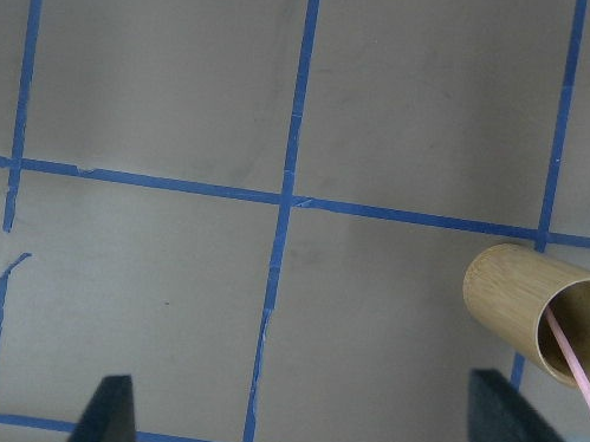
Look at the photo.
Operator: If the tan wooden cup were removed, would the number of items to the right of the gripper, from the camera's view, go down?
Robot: yes
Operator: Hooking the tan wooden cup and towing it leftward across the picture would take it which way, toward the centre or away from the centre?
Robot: toward the centre
